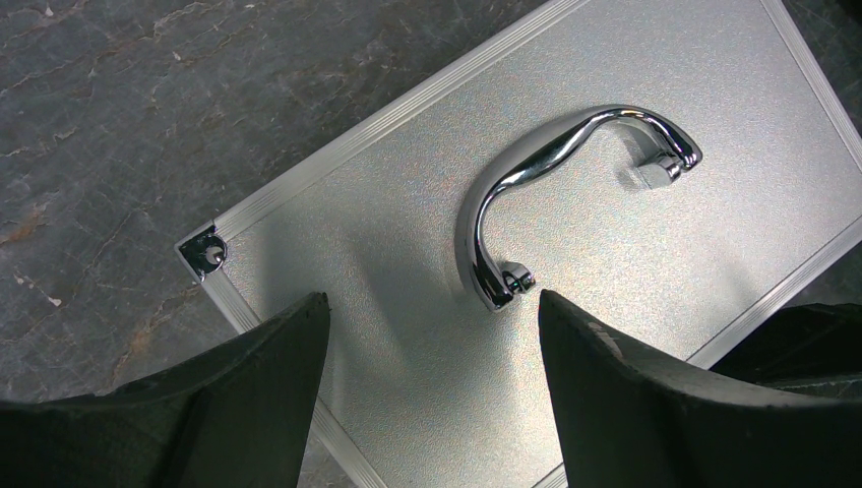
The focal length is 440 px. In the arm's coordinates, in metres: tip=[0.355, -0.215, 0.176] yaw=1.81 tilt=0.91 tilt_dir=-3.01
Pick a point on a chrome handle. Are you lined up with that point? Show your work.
Chrome handle: at (507, 280)
Going straight down, the gripper lands at: (429, 298)
Offset right in the picture ≈ 0.027 m
Offset up in the picture ≈ 0.006 m
Picture right, in the arm's axes = (cos(yaw), sin(yaw)) = (cos(1.81), sin(1.81)) = (-0.237, 0.972)
Picture up, in the arm's axes = (-sin(yaw), cos(yaw)) = (-0.972, -0.237)
Move = offset right × picture right + offset up × picture up = 0.027 × (-0.237, 0.972) + 0.006 × (-0.972, -0.237) = (-0.012, 0.025) m
New position = tip + move = (0.355, -0.215) + (-0.012, 0.025) = (0.343, -0.190) m
Distance to move = √((-0.012)² + 0.025²) = 0.028 m
Lined up (within 0.02 m)? 0.028 ≥ 0.02, so no
